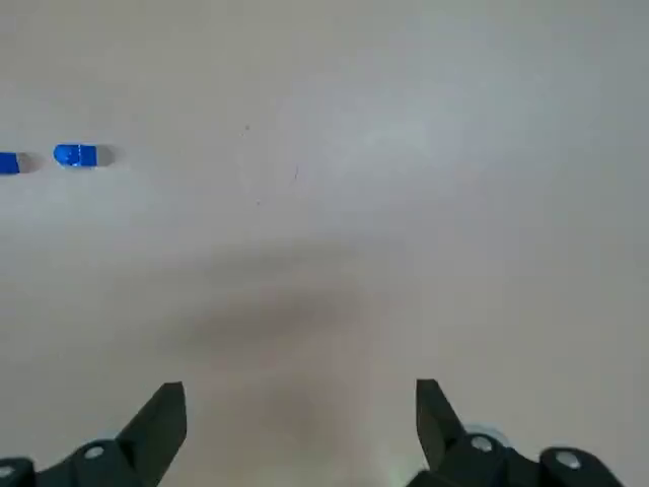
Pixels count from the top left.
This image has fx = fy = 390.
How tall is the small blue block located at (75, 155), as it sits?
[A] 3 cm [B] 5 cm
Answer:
B
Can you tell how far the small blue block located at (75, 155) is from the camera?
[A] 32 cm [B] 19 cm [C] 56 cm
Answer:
C
